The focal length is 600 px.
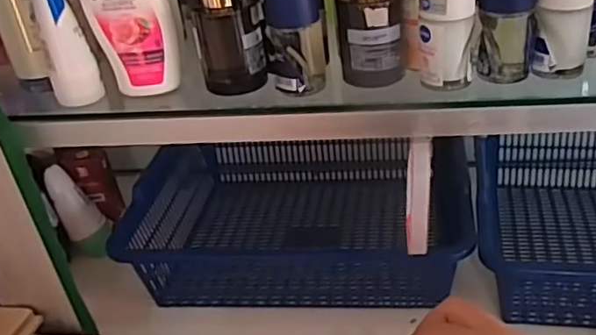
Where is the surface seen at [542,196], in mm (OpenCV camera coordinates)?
(291, 33, 689)

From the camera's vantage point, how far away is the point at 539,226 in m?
0.646

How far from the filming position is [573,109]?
1.237 ft

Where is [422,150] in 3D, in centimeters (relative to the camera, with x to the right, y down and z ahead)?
(8.7, -1.2, 40.8)

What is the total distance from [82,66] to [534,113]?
0.316 metres

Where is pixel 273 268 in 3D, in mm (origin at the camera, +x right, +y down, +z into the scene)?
(-24, 108, 651)

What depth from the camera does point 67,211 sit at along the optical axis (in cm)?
67.4

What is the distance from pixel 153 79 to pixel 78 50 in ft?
0.174

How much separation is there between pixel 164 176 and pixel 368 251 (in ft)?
0.800

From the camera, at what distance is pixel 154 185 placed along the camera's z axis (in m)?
0.669

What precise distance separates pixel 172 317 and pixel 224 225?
6.03 inches

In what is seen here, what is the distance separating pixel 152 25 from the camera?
1.400 ft

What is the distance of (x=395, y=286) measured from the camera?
1.979ft

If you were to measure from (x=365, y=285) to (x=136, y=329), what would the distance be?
22.5 centimetres

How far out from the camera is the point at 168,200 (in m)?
0.697

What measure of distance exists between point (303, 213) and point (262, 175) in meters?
0.089

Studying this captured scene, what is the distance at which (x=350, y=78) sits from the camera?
0.433 meters

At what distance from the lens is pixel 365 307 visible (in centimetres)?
58.5
